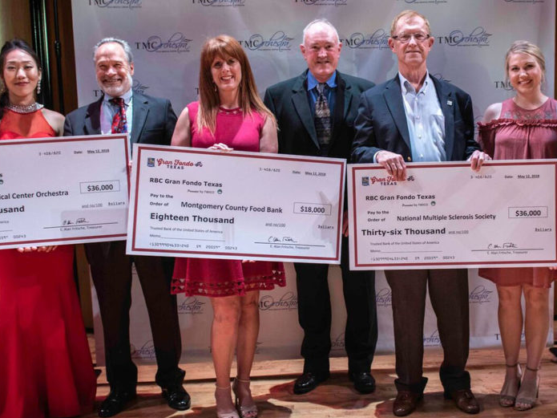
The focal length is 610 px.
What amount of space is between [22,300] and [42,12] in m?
1.99

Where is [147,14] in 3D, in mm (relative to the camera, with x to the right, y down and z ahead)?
(-786, -1169, 3673)

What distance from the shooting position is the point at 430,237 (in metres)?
2.85

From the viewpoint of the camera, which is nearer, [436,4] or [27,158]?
[27,158]

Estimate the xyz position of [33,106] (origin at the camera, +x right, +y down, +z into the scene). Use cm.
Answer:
(-121, -51, 303)

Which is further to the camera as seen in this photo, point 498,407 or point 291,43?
point 291,43

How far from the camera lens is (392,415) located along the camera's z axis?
121 inches

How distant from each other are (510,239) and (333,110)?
43.3 inches

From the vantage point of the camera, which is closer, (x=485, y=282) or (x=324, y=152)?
(x=324, y=152)

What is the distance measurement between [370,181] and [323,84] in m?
0.75

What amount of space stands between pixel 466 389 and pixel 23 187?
2355 mm

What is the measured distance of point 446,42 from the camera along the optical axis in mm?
3746

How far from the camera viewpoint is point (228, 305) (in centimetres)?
291

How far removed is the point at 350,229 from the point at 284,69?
1.33 m

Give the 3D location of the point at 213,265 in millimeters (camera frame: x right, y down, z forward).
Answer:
(-298, 257, 2838)

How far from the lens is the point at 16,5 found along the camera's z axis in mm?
4207

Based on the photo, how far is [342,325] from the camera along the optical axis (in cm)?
399

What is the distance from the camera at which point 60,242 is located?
2893mm

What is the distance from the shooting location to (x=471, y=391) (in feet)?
10.6

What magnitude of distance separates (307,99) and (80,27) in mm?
1470

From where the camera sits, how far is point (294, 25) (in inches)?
146
